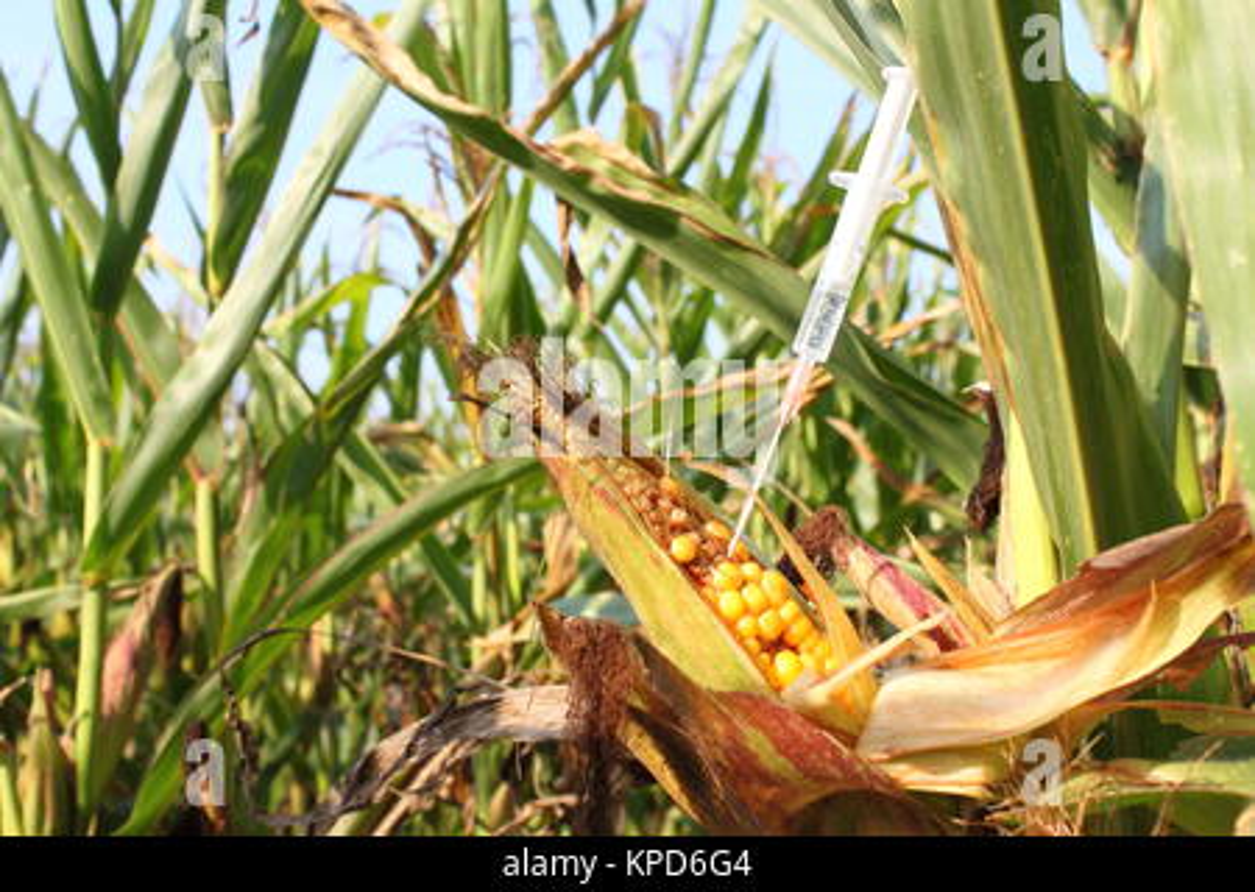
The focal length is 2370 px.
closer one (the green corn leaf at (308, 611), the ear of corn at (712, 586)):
The ear of corn.
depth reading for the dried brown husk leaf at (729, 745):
70.8 centimeters.
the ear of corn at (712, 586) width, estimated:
5.6 centimeters.
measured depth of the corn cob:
78.5 centimeters.
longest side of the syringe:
17.2 centimeters.
